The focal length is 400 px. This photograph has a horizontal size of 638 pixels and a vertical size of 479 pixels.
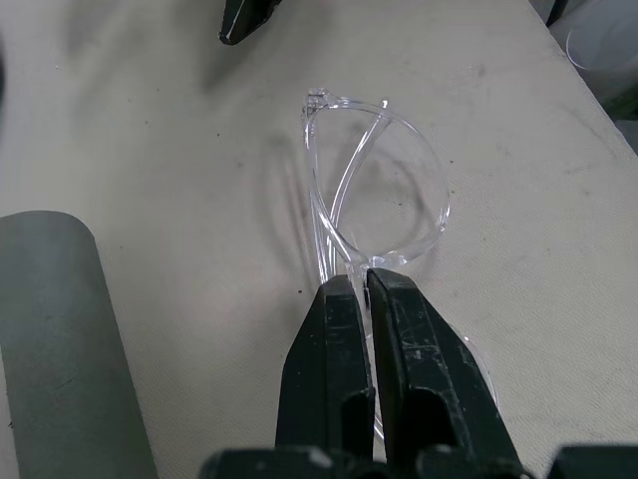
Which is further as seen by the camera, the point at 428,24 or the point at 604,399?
the point at 428,24

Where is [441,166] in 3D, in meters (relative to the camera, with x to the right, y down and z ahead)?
(0.044, -0.027, 0.141)

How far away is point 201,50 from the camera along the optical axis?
16.3 centimetres

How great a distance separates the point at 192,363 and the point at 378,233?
0.07 m

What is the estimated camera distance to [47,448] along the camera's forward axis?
0.10 meters

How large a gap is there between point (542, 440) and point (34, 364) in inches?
5.73

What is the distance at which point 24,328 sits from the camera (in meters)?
0.11

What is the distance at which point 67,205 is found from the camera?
0.14 meters

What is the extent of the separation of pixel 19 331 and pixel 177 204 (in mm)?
61

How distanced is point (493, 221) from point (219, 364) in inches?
4.00

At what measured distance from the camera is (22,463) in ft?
0.34

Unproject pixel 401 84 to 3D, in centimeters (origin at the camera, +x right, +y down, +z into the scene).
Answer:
(3.2, -6.1, 15.3)

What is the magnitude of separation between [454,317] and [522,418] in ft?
0.11

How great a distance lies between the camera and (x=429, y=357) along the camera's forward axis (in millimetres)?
65

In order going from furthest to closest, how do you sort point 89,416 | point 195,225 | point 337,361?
point 195,225, point 89,416, point 337,361

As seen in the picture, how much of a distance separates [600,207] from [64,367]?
17.4 centimetres

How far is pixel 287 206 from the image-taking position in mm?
139

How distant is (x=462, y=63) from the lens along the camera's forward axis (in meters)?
0.15

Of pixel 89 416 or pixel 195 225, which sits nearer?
pixel 89 416

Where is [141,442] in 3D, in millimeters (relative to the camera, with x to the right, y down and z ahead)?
(-52, 59, 113)

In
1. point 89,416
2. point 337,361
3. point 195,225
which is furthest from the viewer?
point 195,225

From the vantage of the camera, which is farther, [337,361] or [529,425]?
[529,425]

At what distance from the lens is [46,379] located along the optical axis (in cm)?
10.7
